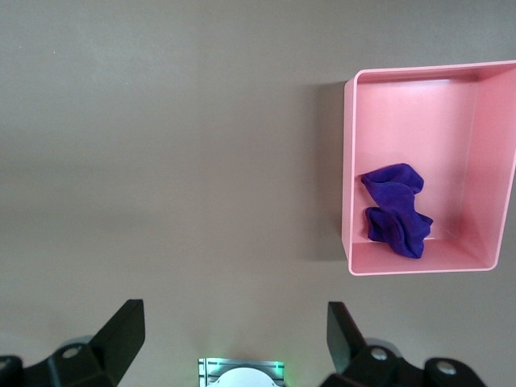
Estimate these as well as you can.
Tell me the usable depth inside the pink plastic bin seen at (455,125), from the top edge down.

10 cm

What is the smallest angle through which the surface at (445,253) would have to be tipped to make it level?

87 deg

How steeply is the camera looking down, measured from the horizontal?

72 deg

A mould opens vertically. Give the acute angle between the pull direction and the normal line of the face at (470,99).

2 deg

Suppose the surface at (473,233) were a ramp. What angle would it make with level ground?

86 deg

